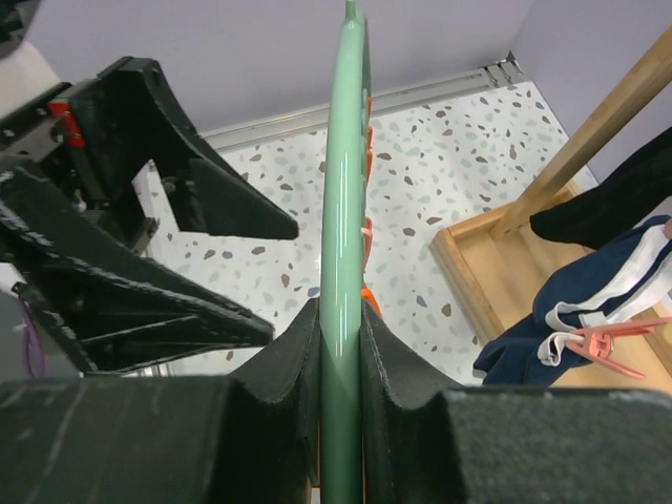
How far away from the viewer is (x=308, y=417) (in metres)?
0.080

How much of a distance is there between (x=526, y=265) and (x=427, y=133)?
0.894 feet

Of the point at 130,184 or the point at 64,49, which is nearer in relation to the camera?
the point at 130,184

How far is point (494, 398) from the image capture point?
33mm

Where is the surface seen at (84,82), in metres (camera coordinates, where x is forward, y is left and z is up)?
(0.181, 0.116, 0.078)

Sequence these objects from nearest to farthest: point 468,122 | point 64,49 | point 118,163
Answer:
point 118,163 → point 64,49 → point 468,122

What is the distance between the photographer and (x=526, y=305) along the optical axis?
0.595 meters

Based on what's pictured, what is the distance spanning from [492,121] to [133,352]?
70.2 cm

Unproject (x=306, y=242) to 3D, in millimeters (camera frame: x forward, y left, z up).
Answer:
(619, 57, 25)

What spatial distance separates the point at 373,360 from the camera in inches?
3.61

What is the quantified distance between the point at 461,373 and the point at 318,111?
490mm

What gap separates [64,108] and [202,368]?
435mm

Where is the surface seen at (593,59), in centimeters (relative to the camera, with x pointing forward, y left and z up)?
(63.5, -38.8, 31.0)

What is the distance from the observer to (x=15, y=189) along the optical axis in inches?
5.03

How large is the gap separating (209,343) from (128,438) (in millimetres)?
167

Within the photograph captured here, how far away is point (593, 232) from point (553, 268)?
176 mm

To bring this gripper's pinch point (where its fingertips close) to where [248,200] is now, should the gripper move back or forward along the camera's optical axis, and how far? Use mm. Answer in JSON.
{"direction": "forward", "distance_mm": 89}

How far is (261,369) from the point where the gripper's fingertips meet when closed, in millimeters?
66

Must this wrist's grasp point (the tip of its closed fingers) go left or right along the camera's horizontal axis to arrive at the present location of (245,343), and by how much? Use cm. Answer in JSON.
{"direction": "left", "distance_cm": 4.5}

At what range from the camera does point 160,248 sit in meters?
0.603

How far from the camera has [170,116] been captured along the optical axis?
8.31 inches

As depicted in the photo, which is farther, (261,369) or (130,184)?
(130,184)

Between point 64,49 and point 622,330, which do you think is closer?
point 622,330

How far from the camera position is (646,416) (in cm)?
3.2

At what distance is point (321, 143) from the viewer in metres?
0.686

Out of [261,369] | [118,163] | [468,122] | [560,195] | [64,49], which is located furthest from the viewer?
[468,122]

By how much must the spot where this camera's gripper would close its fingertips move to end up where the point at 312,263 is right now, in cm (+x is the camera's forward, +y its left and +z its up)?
(45.7, 4.5, 1.1)
